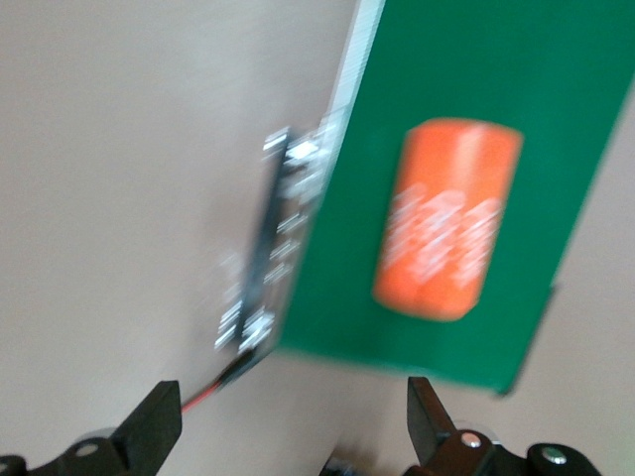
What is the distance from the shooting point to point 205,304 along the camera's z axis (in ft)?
0.87

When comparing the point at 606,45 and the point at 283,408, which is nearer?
the point at 606,45

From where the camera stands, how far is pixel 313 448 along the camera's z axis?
30.2 cm

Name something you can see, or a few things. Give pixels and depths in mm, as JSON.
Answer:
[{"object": "orange cylinder", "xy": [448, 219], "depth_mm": 187}]

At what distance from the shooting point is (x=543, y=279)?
218 mm

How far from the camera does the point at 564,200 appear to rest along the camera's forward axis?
0.687 ft

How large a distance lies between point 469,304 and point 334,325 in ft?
0.24

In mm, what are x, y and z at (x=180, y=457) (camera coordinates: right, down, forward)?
(-106, 162, 287)

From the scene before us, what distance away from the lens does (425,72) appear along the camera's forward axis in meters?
0.19

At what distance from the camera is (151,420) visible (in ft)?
0.40

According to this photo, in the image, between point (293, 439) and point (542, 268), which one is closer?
point (542, 268)

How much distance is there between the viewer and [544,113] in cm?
19.9

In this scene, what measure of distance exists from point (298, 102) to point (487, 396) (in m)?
0.28

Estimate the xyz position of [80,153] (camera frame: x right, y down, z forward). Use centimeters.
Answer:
(-14.8, -5.5, 23.5)

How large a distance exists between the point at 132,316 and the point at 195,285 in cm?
4.8

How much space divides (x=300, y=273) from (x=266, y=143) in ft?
0.32

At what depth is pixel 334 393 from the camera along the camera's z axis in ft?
0.97

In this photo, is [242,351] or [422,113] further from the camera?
[242,351]
